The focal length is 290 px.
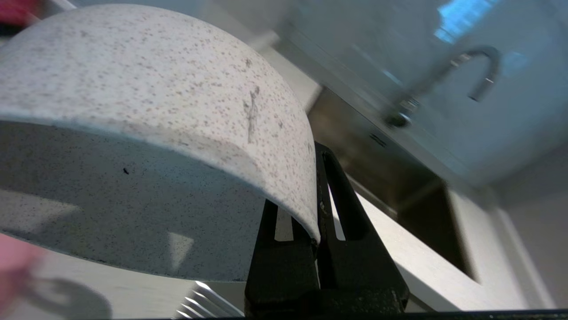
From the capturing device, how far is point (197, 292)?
0.28 m

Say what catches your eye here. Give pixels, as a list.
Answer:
- cream-white speckled bowl (133, 111)
